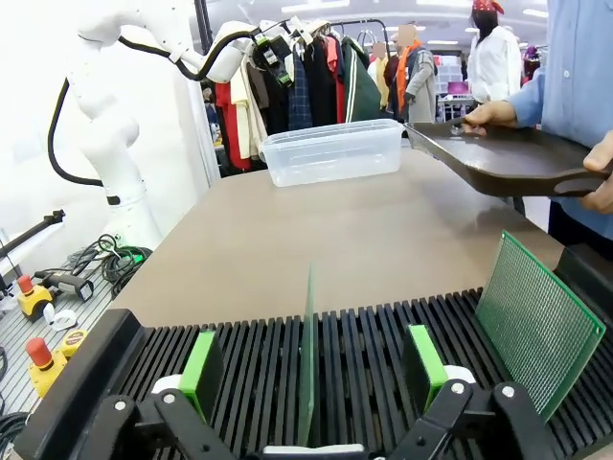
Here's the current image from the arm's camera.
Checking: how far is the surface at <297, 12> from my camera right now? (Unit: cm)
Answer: Approximately 500.5cm.
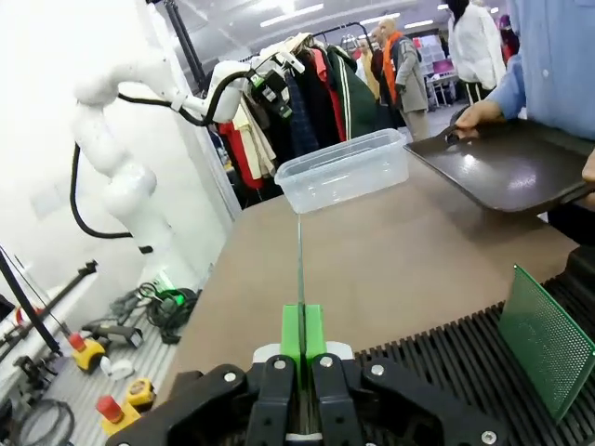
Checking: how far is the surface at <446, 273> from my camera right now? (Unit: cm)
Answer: Approximately 41.4cm.
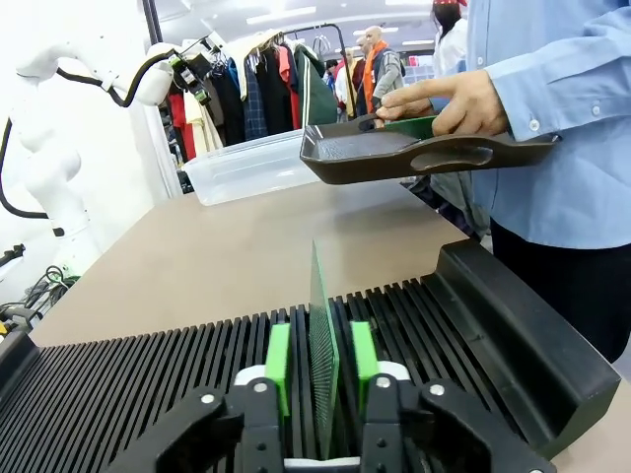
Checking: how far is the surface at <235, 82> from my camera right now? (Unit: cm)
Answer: Approximately 183.2cm.
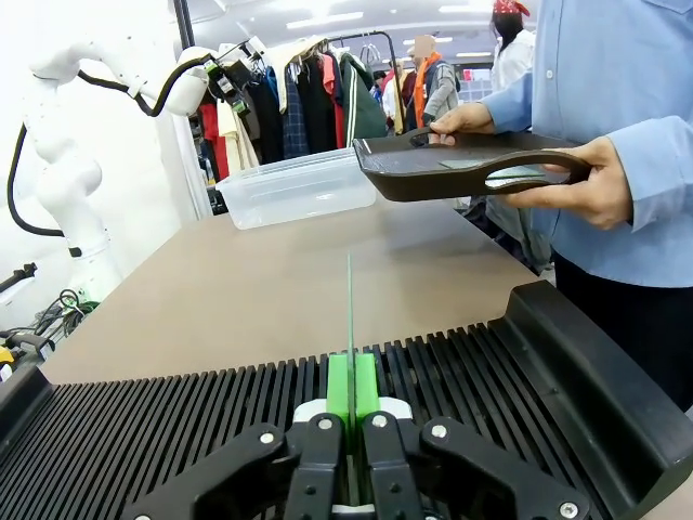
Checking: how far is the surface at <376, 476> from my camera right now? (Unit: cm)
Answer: Approximately 8.3cm.
